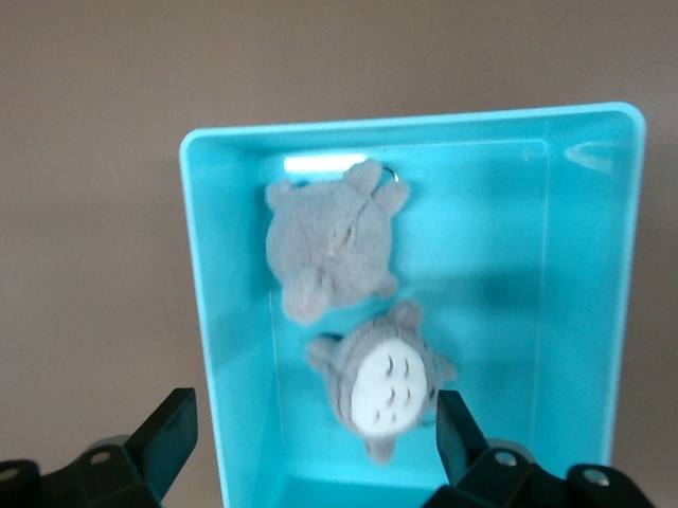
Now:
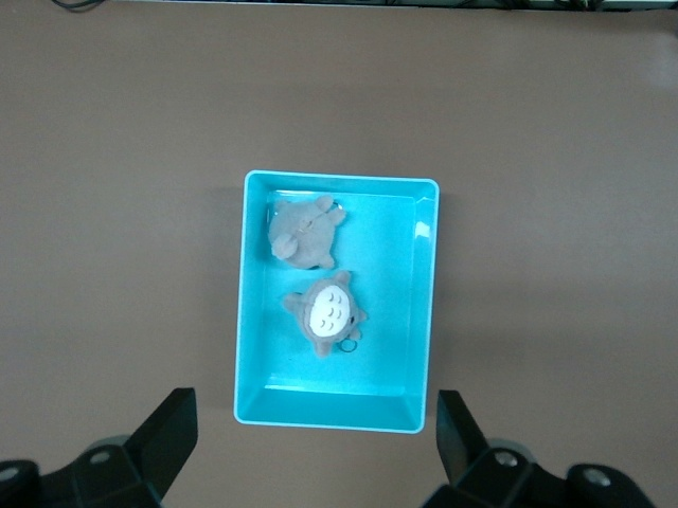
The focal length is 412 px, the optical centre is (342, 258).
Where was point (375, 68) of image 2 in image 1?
out of view
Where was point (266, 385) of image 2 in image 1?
[295, 473]
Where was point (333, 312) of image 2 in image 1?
[394, 396]
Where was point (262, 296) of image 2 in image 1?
[271, 344]
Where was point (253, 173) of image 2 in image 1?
[197, 135]
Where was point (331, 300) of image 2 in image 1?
[388, 371]
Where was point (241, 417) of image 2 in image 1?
out of view
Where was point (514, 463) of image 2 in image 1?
on the gripper
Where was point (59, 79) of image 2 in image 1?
out of view
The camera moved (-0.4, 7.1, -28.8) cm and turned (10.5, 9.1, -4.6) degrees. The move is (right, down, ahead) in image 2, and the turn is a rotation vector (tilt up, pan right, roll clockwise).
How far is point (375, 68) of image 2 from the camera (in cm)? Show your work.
Same point in image 1: out of view, so can't triangulate
Estimated depth ~ 60.2 cm
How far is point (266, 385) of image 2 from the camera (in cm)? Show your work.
Same point in image 1: (295, 473)
Lens distortion: small
With the camera's turn undone = (295, 473) rotated by (-10.5, -9.1, 4.6) degrees = (192, 583)
Shift in y = 583 - 385 = 198 px
Pixels from centre = 583 - 258 = 325 px
Depth = (focal length * move down - pixels from centre * move ahead) / shift = (412 * 7.1 - 325 * (-28.8)) / 198 = (2925.2 - (-9360)) / 198 = 12285.2 / 198 = 62.0 cm
